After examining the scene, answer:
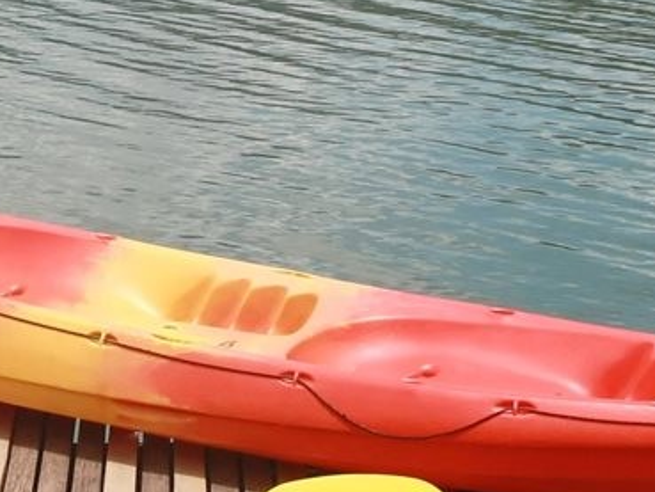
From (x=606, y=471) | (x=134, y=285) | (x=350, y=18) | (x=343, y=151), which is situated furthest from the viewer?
(x=350, y=18)

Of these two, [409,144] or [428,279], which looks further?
[409,144]

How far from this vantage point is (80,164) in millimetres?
8690

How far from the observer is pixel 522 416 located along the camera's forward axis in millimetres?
4086

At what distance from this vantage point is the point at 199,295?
495cm

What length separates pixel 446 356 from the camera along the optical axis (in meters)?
4.63

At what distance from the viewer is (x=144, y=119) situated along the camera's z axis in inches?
364

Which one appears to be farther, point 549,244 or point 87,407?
point 549,244

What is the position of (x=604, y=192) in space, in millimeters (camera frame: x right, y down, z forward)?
(1361, -261, 8623)

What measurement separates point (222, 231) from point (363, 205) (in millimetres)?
773

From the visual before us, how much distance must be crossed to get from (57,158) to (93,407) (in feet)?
14.7

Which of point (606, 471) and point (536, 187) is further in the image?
point (536, 187)

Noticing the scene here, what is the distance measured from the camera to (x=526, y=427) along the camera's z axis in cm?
408

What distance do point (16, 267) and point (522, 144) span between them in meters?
4.65

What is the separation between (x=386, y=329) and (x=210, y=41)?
6219mm

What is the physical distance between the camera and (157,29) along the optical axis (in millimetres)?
10858

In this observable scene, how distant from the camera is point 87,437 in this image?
4541 mm

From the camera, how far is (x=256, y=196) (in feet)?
27.8

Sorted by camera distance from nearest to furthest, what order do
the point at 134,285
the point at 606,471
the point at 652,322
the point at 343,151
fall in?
1. the point at 606,471
2. the point at 134,285
3. the point at 652,322
4. the point at 343,151

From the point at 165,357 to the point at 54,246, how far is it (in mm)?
944

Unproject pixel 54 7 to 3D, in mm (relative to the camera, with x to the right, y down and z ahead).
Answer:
(-1800, -1569, 11288)

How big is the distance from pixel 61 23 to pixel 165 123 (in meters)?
2.11

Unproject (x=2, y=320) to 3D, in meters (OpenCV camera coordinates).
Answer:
(-0.85, 0.20, 4.48)
